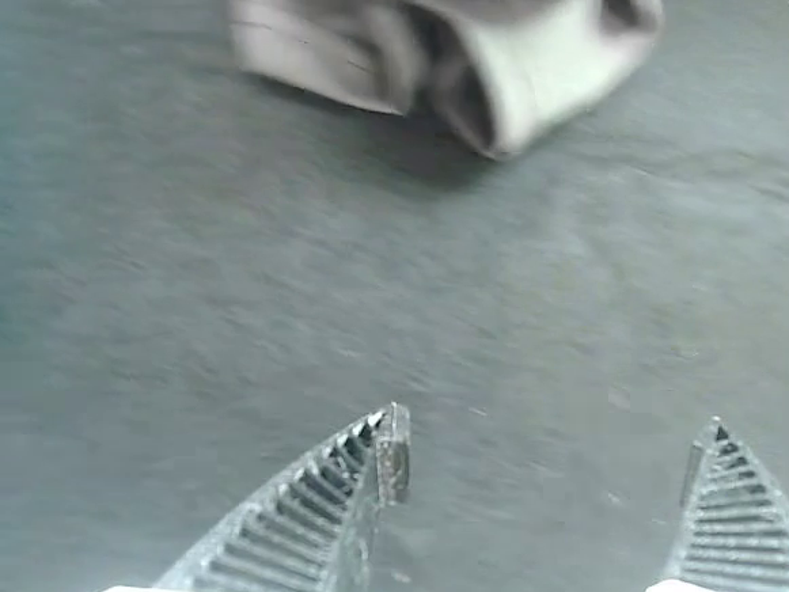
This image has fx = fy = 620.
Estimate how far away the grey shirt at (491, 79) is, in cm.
19.7
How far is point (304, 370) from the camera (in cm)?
15.5
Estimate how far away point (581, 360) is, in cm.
17.4
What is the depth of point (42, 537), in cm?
13.3
